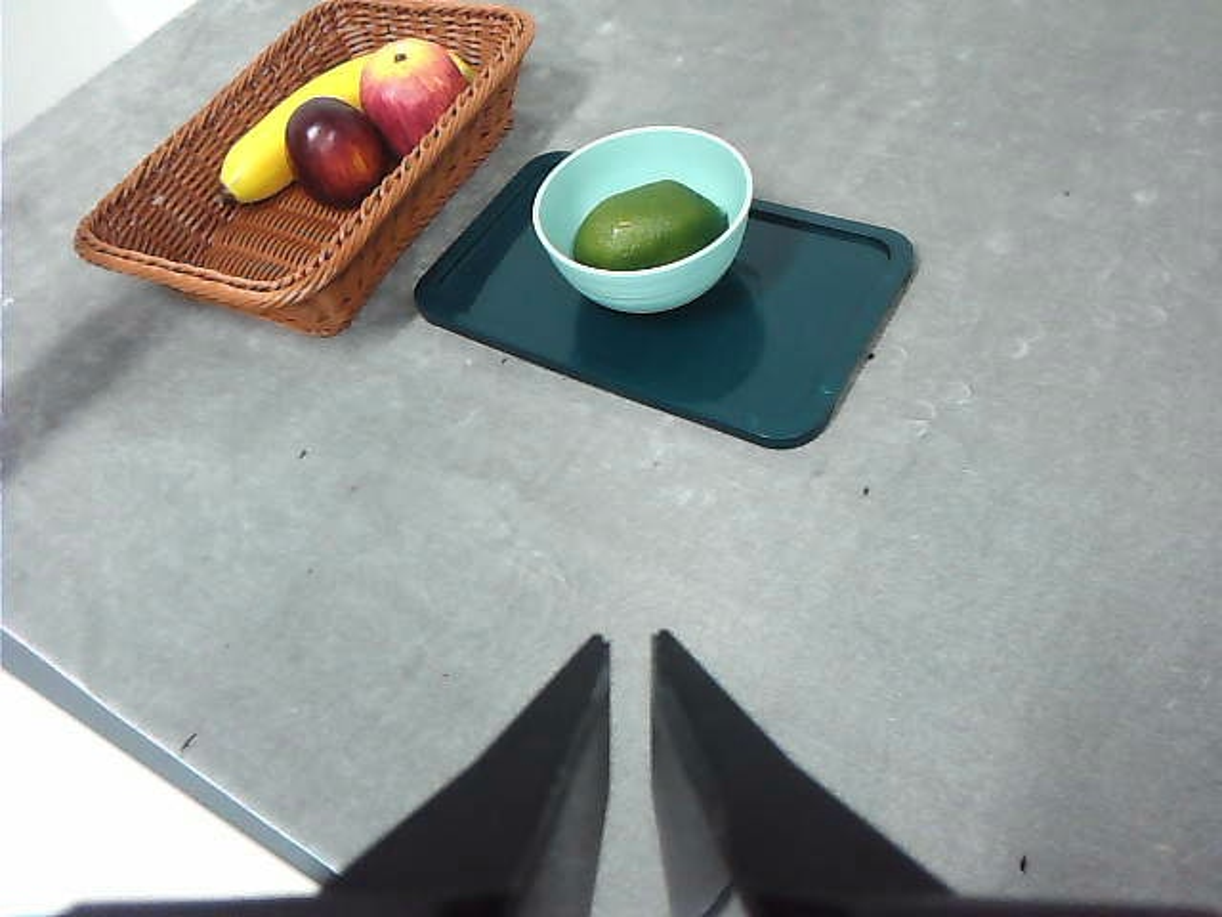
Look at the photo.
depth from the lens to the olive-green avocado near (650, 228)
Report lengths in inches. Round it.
Maybe 18 inches.
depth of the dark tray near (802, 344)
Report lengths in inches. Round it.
Maybe 18 inches.
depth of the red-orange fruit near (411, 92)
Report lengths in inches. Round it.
Maybe 22 inches.
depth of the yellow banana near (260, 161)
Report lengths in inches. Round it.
Maybe 22 inches.
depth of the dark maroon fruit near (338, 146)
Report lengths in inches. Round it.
Maybe 21 inches.
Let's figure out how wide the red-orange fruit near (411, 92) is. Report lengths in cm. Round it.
I'd say 7 centimetres.
